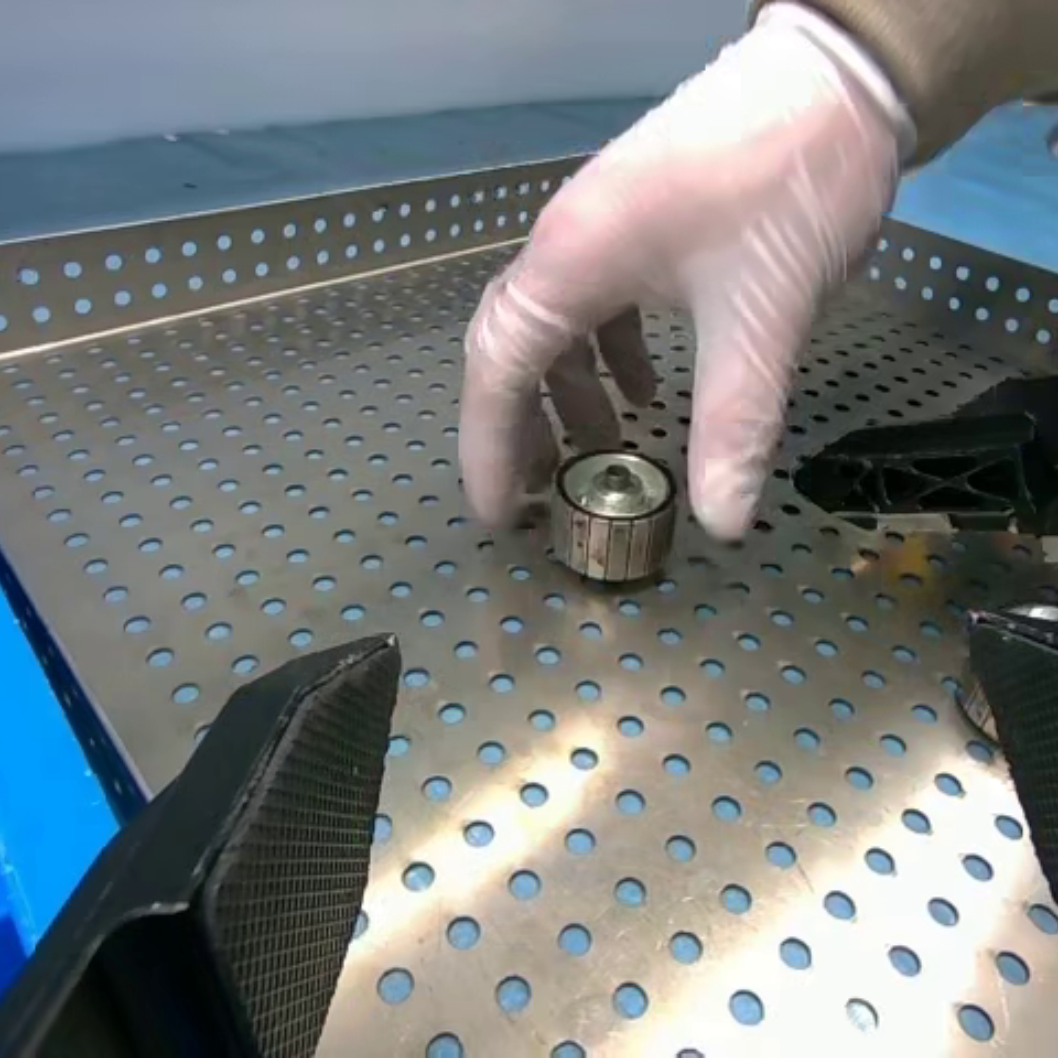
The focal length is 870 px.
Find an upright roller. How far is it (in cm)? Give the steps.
Position in the image: (618, 514)
Endpoints: (613, 452), (613, 583)
Size in pixels = 583 - 452 = 131 px
Physical size ≈ 3.8 cm
Depth = focal length * physical size / size in pixels = 870 * 3.8 / 131 = 25.2 cm
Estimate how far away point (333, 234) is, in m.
0.379
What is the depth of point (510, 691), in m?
0.210
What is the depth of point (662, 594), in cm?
24.2
